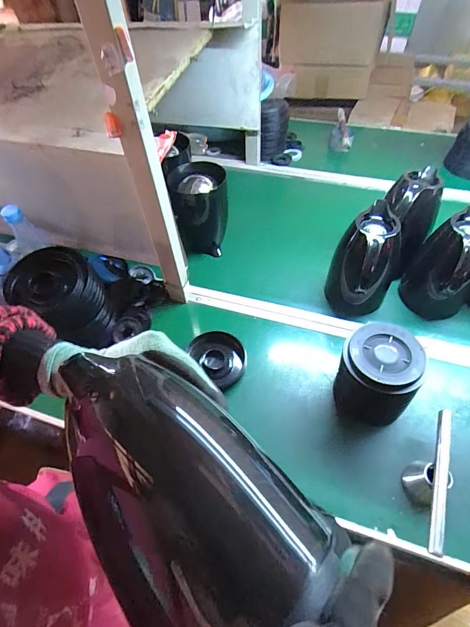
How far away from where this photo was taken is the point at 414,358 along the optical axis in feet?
1.667

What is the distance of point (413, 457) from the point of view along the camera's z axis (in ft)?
1.839

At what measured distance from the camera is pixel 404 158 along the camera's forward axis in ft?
3.699

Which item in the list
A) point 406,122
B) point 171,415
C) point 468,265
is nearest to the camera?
point 171,415

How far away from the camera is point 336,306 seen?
2.423 ft

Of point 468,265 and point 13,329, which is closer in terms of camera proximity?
point 13,329

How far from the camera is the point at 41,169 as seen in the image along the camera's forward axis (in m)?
0.634

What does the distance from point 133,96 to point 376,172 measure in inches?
37.92

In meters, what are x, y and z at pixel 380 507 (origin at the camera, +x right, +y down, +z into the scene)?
(0.222, 0.295, 0.517)

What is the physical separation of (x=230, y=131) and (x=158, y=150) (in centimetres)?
56.1

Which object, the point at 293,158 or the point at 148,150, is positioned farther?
the point at 293,158

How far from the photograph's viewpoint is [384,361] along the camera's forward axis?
51.0 cm

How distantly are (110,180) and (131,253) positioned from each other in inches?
7.85

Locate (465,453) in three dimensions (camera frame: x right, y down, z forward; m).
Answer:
(0.374, 0.227, 0.552)

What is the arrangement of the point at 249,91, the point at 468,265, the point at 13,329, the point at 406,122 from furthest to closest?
the point at 406,122 > the point at 249,91 > the point at 468,265 > the point at 13,329

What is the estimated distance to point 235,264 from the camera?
0.837 m

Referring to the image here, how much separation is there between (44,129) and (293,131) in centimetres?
73.8

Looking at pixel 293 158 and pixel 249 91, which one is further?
pixel 293 158

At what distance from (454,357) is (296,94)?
129.3 cm

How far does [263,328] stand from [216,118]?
0.652m

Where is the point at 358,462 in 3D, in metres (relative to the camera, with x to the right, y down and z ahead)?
(0.203, 0.246, 0.560)

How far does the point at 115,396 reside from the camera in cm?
24.8

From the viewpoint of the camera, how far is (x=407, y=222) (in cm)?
72.3
